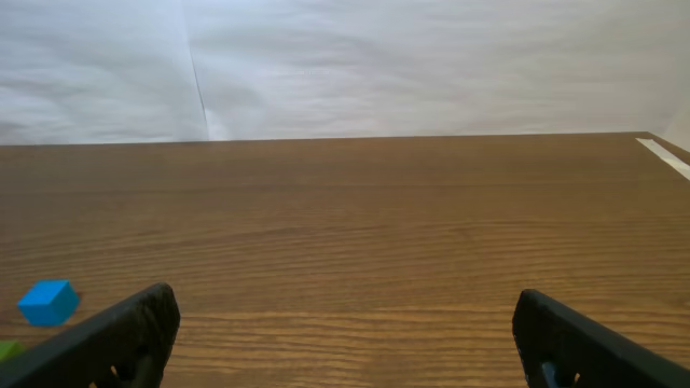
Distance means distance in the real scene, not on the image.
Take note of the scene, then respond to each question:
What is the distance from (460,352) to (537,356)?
0.698 ft

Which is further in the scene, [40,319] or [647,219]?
[647,219]

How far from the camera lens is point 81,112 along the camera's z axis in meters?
0.605

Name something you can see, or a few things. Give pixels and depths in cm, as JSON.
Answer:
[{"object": "blue cube", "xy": [49, 302], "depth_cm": 29.2}]

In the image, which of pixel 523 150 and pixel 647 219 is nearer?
pixel 647 219

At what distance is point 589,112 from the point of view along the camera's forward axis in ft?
2.056

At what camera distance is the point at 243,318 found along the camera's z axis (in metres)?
0.308

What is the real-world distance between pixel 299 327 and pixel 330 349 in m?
0.035

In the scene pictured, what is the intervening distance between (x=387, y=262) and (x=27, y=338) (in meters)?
0.321

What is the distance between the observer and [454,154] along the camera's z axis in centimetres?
57.8

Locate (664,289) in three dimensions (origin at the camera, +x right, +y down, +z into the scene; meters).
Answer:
(0.302, 0.086, 0.330)

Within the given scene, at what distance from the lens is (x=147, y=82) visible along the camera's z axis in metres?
0.580

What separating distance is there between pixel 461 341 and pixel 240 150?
46.2cm

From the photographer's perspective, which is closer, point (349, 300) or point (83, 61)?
point (349, 300)

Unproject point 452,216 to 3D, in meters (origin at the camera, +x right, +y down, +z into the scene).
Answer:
(0.134, 0.022, 0.435)

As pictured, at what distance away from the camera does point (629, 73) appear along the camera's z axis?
59.1 centimetres

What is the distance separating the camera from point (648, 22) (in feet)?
1.794

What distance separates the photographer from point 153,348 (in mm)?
88
